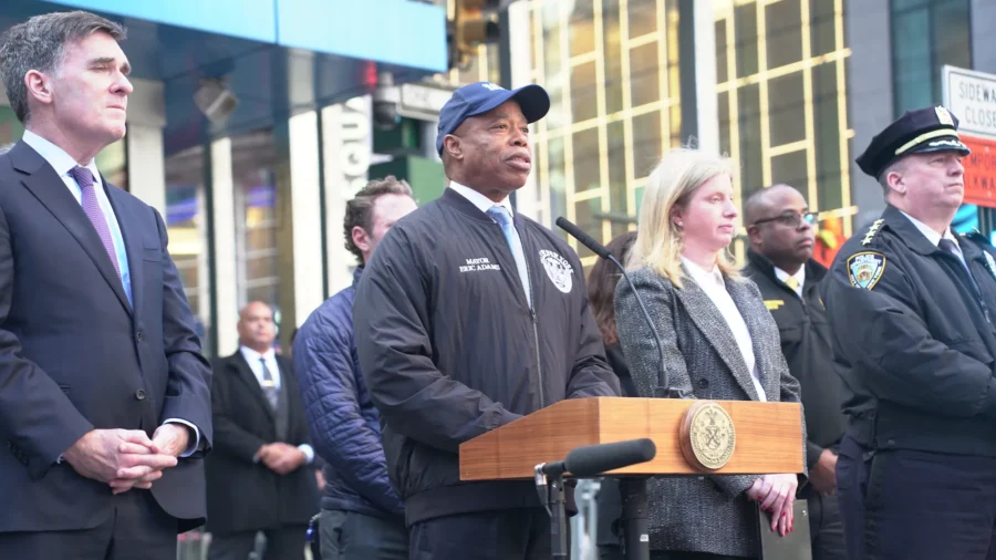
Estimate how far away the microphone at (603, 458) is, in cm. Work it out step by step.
Opposite edges: (535, 469), (656, 452)
Real size across the line of sight ≈ 25.4 cm
Apparent size = √((656 - 535)² + (469 - 452)²) = 122 px
Focal length ≈ 1400 px
Depth = focal length × real size / apparent size = 1400 × 25.4 / 122 = 291.5 cm
